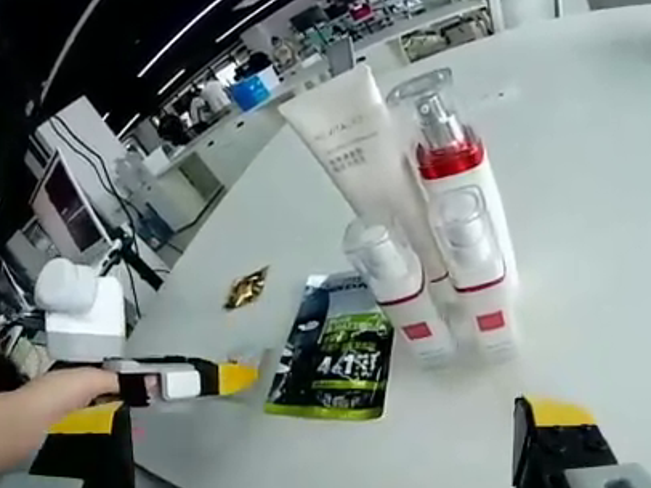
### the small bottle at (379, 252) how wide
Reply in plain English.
Close to 2.9 cm.

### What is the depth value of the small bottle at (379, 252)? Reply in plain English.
The depth is 16.1 cm.

